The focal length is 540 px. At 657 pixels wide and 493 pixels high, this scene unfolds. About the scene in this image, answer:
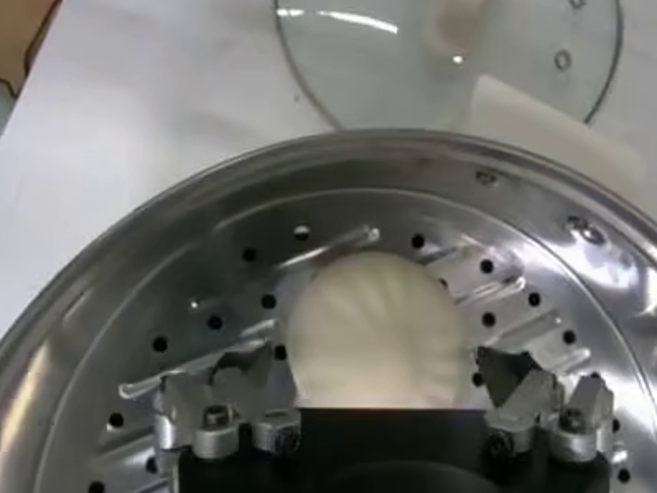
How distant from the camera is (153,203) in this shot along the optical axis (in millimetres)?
173

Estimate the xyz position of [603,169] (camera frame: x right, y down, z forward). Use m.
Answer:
(0.109, -0.031, 0.207)

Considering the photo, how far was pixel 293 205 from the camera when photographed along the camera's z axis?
0.795ft

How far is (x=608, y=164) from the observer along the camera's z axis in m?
0.208

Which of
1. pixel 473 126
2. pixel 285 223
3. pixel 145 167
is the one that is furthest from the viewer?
pixel 145 167

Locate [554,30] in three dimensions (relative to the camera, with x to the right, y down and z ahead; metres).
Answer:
(0.183, -0.175, 0.422)

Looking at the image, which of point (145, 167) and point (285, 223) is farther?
point (145, 167)

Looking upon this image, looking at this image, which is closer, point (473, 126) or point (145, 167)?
point (473, 126)

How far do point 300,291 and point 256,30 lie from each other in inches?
9.88

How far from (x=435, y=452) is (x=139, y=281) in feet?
0.440

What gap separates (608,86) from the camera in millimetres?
425

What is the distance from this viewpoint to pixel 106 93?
1.292 feet

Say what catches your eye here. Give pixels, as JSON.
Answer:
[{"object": "bun", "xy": [372, 330]}]

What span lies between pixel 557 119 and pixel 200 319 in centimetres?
17.2

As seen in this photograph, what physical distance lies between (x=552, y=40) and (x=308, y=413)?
38.3cm

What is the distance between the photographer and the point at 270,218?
0.243 meters

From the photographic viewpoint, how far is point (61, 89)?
39.2 centimetres

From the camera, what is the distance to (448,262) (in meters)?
0.251
